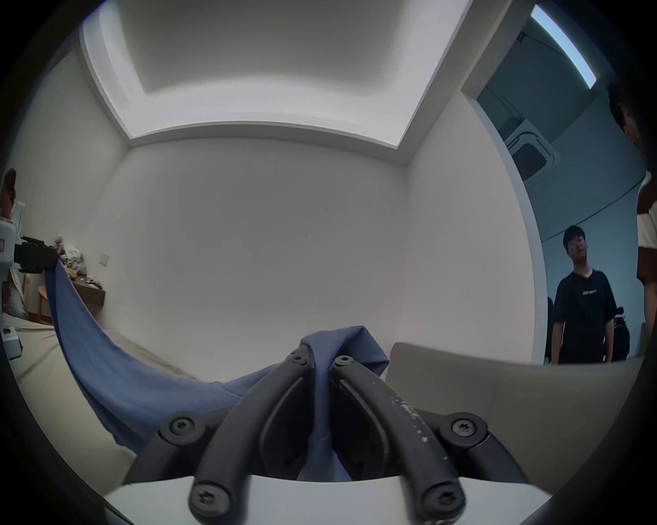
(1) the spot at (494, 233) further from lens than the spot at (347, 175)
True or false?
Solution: false
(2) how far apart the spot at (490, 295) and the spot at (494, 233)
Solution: 0.7 feet
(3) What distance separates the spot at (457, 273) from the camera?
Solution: 2.2 feet
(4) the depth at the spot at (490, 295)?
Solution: 1.6 feet
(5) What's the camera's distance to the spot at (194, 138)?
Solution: 4.4 feet
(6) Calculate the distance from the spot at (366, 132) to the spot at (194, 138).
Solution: 5.3 feet
